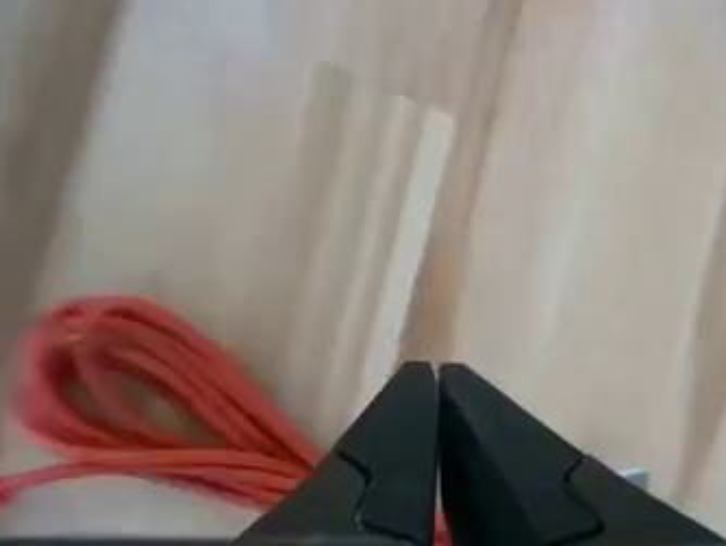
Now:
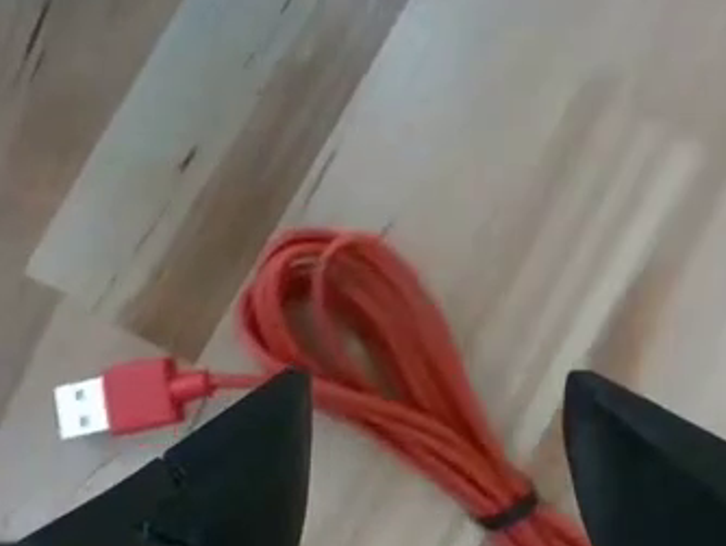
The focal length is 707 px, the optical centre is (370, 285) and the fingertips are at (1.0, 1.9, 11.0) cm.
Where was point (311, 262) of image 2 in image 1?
[80, 335]
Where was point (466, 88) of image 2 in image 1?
[201, 109]
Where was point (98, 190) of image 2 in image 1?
out of view
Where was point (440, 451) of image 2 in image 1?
[269, 482]
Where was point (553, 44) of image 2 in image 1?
[279, 43]
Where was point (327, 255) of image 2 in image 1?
[90, 328]
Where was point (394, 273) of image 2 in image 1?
[172, 324]
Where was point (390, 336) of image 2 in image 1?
[184, 386]
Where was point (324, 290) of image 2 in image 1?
[102, 360]
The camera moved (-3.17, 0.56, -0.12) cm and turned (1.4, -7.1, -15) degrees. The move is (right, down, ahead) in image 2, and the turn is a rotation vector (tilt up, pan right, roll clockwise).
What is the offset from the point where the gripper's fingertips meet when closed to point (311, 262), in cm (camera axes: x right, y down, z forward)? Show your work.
In image 1: (80, 335)
Lens distortion: small
With the camera's turn undone = (80, 335) rotated by (-1.4, 7.1, 15) degrees = (172, 287)
Parallax in x = 172 - 311 = -139 px
Pixels from centre = 172 - 370 = -198 px
Depth = (focal length * move right - pixels from centre * move ahead) / parallax = (707 * (-3.17) - (-198) * (-0.12)) / (-139) = (-2241.19 - 23.76) / (-139) = -2264.95 / (-139) = 16.3 cm
Right of the camera = (x - centre x) * depth / focal length = (311 - 370) * 16.3 / 707 = -1.4 cm
Down from the camera = (y - centre y) * depth / focal length = (262 - 285) * 16.3 / 707 = -0.5 cm
From the fingertips = (right, down, depth) - fingertips = (-1.4, -0.5, 16.3) - (1.0, 1.9, 11.0) = (-2.4, -2.4, 5.3) cm
Is that point where the fingertips would close? no
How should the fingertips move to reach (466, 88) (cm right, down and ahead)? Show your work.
In image 1: (201, 109)
Lens distortion: small
With the camera's turn undone = (201, 109) rotated by (-1.4, 7.1, 15) degrees = (339, 104)
Parallax in x = 339 - 466 = -127 px
Pixels from centre = 339 - 370 = -31 px
Depth = (focal length * move right - pixels from centre * move ahead) / parallax = (707 * (-3.17) - (-31) * (-0.12)) / (-127) = (-2241.19 - 3.72) / (-127) = -2244.91 / (-127) = 17.7 cm
Right of the camera = (x - centre x) * depth / focal length = (466 - 370) * 17.7 / 707 = 2.4 cm
Down from the camera = (y - centre y) * depth / focal length = (88 - 285) * 17.7 / 707 = -4.9 cm
From the fingertips = (right, down, depth) - fingertips = (2.4, -4.9, 17.7) - (1.0, 1.9, 11.0) = (1.4, -6.8, 6.7) cm
Is that point where the fingertips would close? no
